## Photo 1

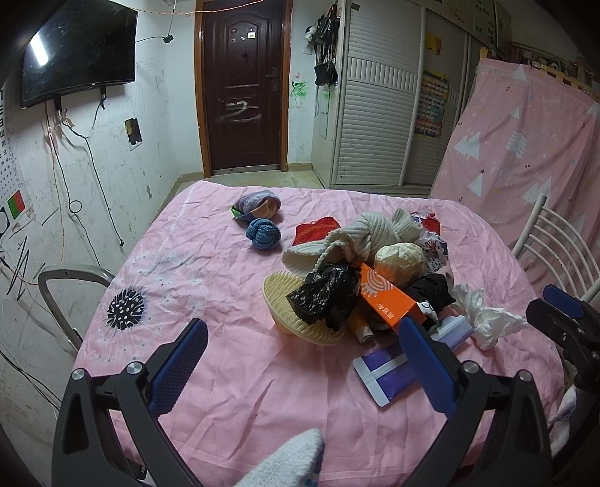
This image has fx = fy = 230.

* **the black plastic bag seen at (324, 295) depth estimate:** 0.16 m.
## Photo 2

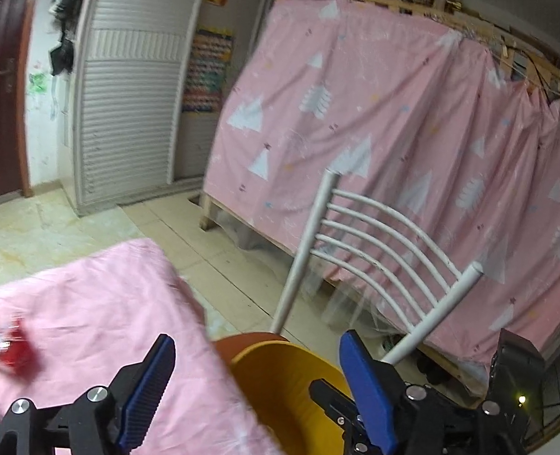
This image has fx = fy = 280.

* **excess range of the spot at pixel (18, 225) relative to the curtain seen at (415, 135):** 0.24 m.
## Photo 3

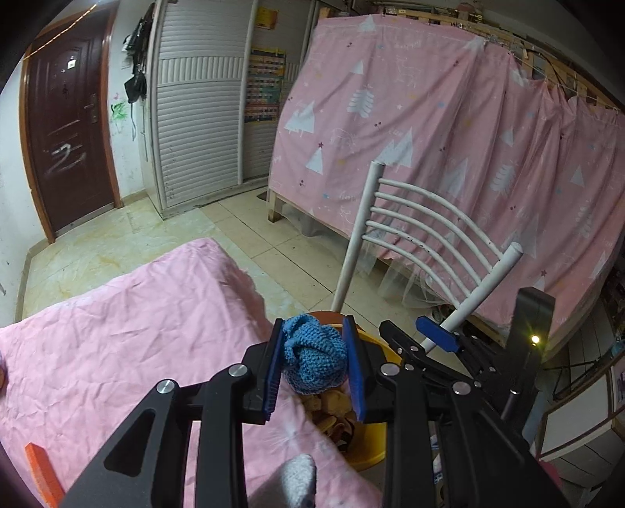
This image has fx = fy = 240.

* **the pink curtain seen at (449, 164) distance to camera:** 0.93 m.
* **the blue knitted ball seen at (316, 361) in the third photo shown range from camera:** 0.09 m.
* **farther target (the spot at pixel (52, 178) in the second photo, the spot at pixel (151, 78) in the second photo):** The spot at pixel (52, 178) in the second photo.
